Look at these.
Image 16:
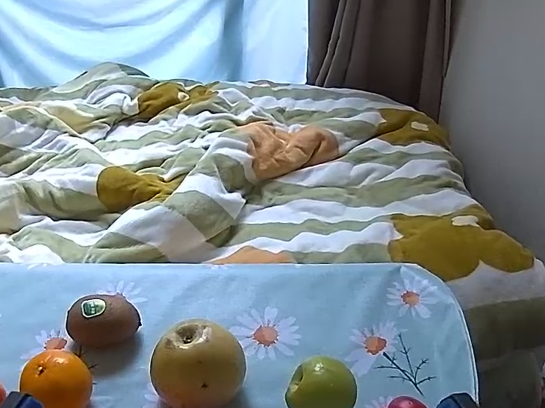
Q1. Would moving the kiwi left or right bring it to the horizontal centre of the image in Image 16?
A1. Right.

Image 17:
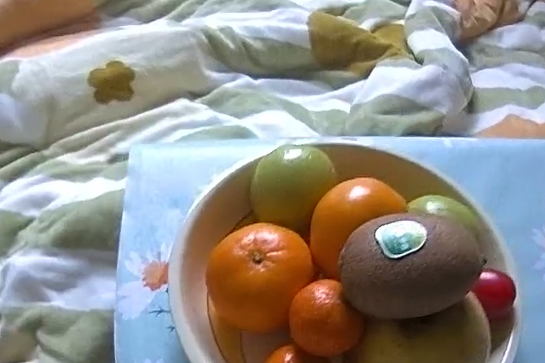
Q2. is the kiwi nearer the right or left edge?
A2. Right.

